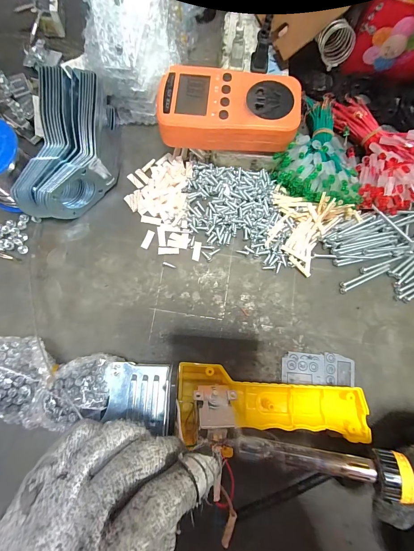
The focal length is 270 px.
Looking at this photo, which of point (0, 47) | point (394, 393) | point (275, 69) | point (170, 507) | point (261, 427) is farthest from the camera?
point (0, 47)

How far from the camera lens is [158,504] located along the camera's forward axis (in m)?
0.119

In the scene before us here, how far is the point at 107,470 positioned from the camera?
13.0 cm

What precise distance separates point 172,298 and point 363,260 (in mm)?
202

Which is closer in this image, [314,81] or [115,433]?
[115,433]

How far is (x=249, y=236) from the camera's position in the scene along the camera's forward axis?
10.92 inches

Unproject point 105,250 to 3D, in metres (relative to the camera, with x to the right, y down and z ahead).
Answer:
(-0.105, -0.026, 0.274)

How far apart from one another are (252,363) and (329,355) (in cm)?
7.4

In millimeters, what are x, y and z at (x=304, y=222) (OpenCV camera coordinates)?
(100, -55, 272)

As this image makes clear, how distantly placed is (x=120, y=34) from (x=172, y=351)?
0.288 m

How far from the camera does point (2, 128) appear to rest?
0.767 ft

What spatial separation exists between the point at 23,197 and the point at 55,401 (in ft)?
0.580

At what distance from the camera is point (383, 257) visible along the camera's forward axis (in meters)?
0.276

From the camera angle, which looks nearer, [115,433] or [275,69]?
[115,433]

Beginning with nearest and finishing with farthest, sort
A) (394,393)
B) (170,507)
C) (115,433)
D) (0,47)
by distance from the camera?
(170,507)
(115,433)
(394,393)
(0,47)

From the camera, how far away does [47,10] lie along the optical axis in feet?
1.001

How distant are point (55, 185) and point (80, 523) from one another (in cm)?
23.3

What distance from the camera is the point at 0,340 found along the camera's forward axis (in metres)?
0.209

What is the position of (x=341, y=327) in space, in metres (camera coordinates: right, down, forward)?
(0.134, 0.052, 0.265)

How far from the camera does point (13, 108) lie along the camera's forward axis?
273 millimetres

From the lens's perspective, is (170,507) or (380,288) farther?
(380,288)

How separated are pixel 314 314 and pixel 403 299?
0.296 feet

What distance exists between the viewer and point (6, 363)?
0.201m
